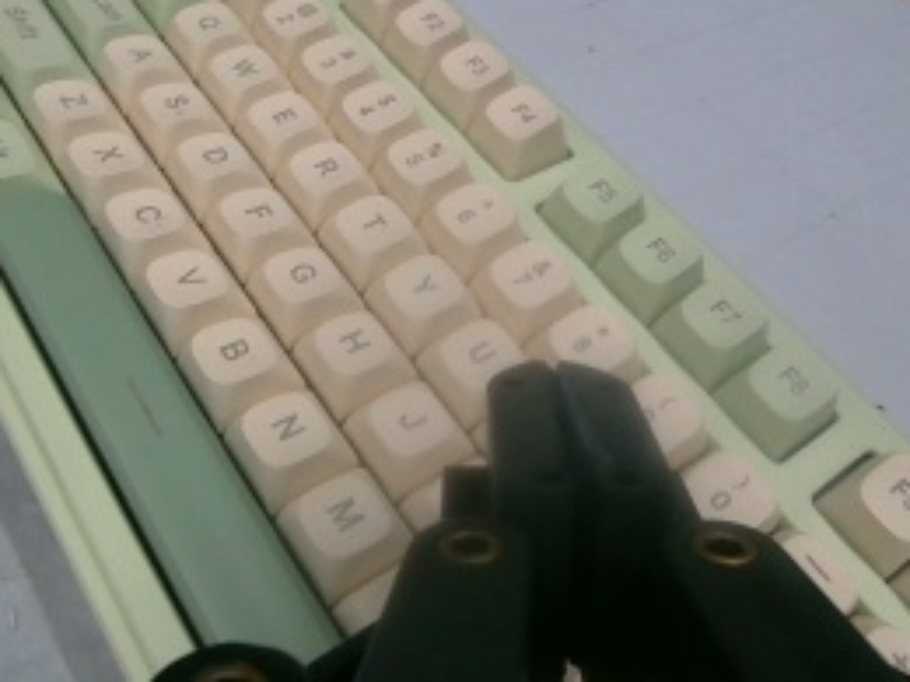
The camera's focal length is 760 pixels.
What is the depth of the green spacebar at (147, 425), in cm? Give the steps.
Actual size ≈ 1.6 cm
Opposite edges: (103, 453), (189, 400)
Size in pixels = √((189 - 103)² + (453 - 400)²) = 101 px
Distance = focal length × actual size / size in pixels = 760 × 1.6 / 101 = 12.0 cm
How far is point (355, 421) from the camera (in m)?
0.14
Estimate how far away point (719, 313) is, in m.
0.15
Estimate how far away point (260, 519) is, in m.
0.12
